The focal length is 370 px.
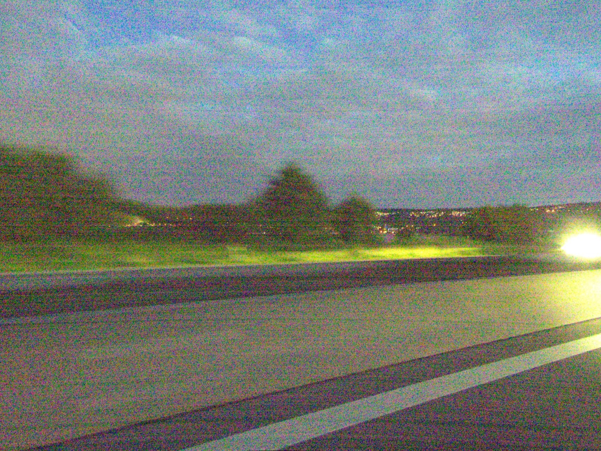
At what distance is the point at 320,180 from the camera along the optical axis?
32.7m

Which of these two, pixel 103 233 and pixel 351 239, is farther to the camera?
pixel 351 239

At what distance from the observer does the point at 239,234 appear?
30.0 m

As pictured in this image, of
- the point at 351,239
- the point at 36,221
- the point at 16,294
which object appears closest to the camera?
the point at 16,294

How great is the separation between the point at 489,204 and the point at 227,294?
5049 centimetres

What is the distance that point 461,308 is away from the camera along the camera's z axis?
200 inches

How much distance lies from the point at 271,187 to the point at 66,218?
16.3 m

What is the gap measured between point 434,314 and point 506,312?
1566 mm

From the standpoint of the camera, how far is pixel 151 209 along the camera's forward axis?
1018 inches

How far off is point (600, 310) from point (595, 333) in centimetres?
172

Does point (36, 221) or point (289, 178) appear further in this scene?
point (289, 178)

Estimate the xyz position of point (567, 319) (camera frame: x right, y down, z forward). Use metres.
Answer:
(4.38, 1.49, 6.26)

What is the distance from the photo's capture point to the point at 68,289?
550 cm

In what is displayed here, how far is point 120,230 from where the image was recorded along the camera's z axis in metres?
25.3

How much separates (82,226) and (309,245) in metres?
17.1

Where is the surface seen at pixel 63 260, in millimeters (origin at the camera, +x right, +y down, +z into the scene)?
(-12685, 1785, 19307)

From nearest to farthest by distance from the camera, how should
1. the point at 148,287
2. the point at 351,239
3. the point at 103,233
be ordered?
the point at 148,287
the point at 103,233
the point at 351,239

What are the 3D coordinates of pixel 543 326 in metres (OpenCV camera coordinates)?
(3.75, 1.49, 5.85)

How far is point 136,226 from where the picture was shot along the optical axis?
25.0 m

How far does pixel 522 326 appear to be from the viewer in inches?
219

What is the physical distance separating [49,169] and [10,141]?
9.19ft

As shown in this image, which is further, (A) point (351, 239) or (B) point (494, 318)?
(A) point (351, 239)

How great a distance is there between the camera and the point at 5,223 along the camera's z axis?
2105 cm
